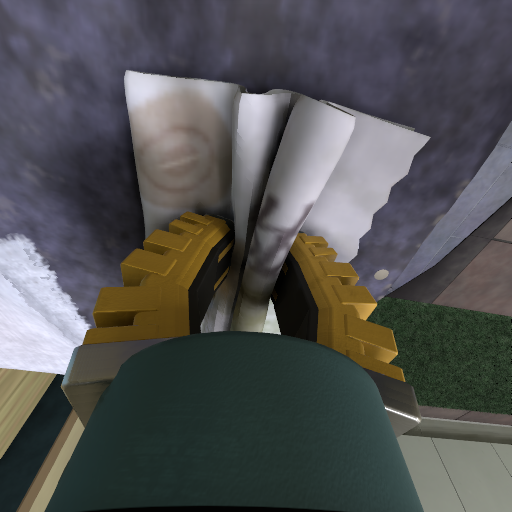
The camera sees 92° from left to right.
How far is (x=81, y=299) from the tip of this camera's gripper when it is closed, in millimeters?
120

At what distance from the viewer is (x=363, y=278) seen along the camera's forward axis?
5.71 inches

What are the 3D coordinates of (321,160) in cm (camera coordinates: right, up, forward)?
(1.9, 2.8, 7.2)

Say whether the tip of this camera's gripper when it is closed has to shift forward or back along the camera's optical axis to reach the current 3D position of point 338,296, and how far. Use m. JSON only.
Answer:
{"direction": "back", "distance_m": 0.033}

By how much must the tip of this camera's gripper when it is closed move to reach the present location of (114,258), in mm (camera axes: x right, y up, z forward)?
(-77, 1, 19)

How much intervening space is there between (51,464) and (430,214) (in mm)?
1496

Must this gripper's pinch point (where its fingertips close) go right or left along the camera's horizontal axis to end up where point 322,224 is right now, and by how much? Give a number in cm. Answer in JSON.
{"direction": "right", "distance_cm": 3.5}

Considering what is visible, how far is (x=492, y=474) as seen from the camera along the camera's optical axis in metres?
1.578

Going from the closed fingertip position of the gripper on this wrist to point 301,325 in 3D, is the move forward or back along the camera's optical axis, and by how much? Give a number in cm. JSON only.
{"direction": "back", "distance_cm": 3.3}

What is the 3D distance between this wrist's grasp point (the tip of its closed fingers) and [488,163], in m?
0.967

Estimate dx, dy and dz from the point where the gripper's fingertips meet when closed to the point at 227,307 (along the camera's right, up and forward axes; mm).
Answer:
(-12, -25, 12)

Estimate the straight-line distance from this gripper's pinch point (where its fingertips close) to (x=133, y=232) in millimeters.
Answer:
63

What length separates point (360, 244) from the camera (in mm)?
130

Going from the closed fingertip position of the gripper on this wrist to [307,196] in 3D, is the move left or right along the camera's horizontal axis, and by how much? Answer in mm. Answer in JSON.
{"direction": "right", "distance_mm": 19}

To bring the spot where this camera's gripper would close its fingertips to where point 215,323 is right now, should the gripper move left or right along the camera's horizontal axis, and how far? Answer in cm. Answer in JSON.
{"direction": "left", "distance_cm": 2.0}

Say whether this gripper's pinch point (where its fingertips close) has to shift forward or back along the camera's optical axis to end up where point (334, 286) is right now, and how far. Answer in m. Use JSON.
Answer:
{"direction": "back", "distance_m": 0.030}

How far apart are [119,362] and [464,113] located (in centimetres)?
13.9

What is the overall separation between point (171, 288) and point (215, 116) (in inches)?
2.54

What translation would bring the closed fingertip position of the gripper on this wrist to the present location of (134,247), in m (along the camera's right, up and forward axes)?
(-0.063, 0.007, 0.014)

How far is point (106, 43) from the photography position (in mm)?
82
